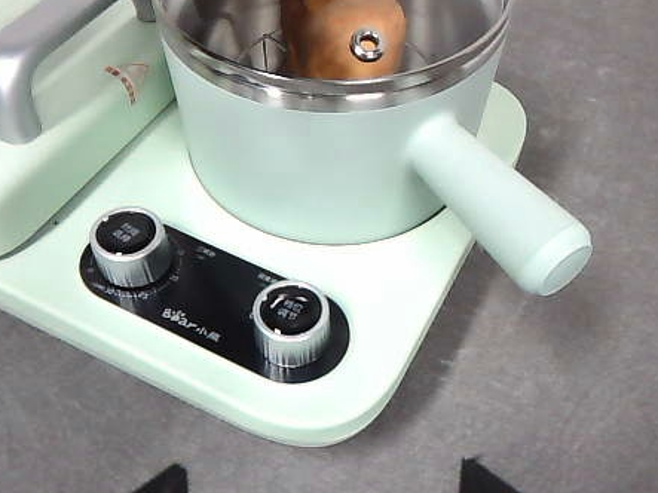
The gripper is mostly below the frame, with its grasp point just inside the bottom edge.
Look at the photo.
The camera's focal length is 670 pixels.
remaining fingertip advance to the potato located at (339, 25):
0.213 m
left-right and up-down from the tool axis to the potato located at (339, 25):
0.007 m right, 0.087 m up
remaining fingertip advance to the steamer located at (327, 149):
0.180 m
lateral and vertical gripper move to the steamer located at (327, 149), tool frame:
0.002 m right, 0.040 m up
